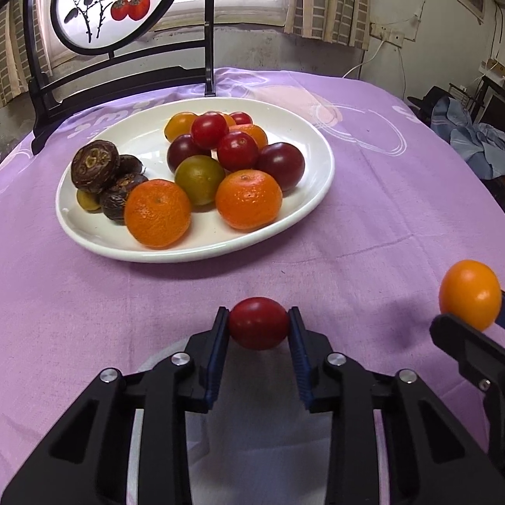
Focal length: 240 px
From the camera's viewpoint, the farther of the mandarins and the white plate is the white plate.
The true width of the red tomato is 28 mm.
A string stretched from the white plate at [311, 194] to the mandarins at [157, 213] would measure 102 mm.
